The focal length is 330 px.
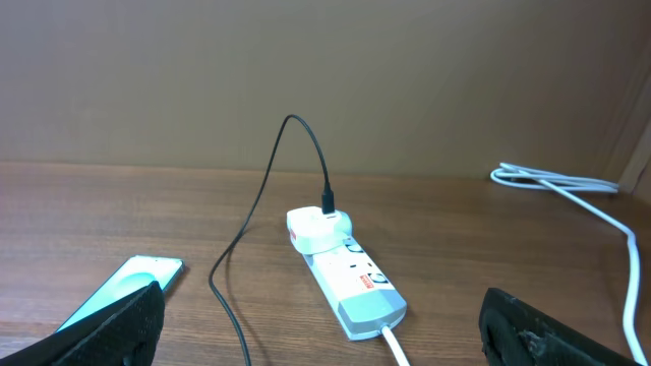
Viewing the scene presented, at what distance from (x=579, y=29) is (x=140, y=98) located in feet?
2.500

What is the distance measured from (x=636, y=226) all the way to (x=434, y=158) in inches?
12.57

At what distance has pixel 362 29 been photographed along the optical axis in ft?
1.783

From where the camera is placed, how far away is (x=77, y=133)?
0.630 meters

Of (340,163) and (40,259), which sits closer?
(40,259)

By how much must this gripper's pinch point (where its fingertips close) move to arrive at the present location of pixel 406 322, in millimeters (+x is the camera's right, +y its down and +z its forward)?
(83, 103, 227)

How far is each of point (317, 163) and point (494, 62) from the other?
35.9cm

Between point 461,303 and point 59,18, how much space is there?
73.5cm

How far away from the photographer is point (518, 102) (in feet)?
1.934

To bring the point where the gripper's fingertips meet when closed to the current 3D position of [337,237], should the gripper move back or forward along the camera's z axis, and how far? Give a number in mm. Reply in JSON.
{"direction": "forward", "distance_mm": 284}

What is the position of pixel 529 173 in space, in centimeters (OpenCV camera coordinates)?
(39.3, -1.6, 62.3)

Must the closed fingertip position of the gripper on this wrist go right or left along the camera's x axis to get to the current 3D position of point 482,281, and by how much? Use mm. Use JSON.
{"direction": "right", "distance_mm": 185}

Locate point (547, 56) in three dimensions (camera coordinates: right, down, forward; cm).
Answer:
(38.3, -21.3, 55.5)

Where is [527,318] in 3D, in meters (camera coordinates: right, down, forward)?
(0.047, 0.031, 0.075)

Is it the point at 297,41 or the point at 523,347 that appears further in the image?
the point at 297,41

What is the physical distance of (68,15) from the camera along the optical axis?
542 mm

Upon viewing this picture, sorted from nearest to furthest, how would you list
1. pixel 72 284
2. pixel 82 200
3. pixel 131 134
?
pixel 72 284 < pixel 82 200 < pixel 131 134

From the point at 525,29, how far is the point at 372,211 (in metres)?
0.393

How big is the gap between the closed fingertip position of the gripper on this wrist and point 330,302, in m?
0.258

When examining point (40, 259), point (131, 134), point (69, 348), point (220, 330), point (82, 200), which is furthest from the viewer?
point (131, 134)

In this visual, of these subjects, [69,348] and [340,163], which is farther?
[340,163]

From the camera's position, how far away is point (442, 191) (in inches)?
23.17

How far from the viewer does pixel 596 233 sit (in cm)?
47.7

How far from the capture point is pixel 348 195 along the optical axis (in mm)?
565

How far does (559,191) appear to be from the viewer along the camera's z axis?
22.52 inches

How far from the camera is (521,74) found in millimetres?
569

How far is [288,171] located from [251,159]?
0.075m
